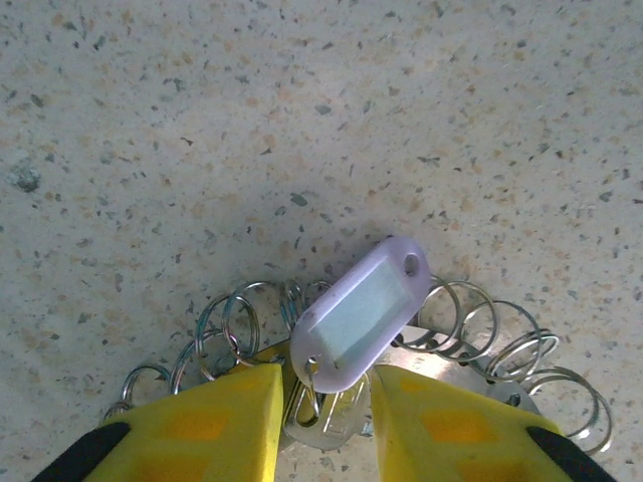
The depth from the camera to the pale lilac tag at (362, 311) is 9.8cm.
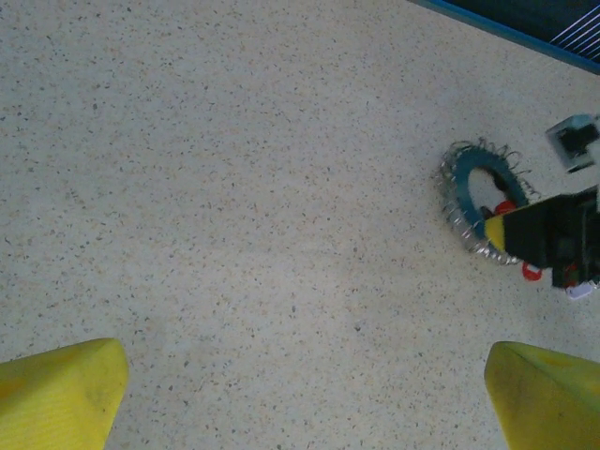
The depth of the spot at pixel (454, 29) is 50.9cm.
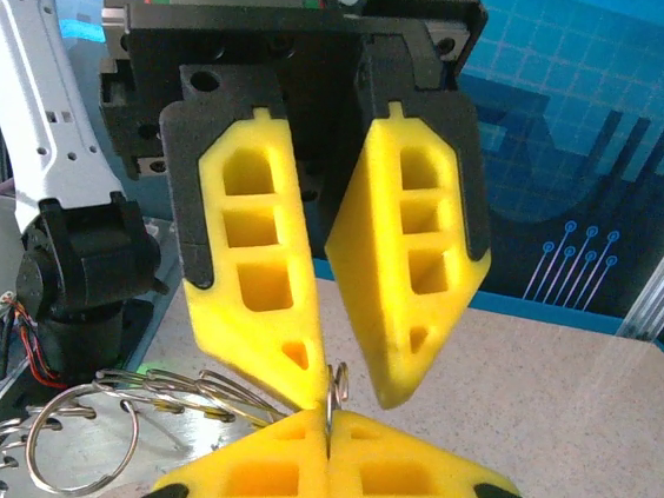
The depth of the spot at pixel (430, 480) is 6.7cm.
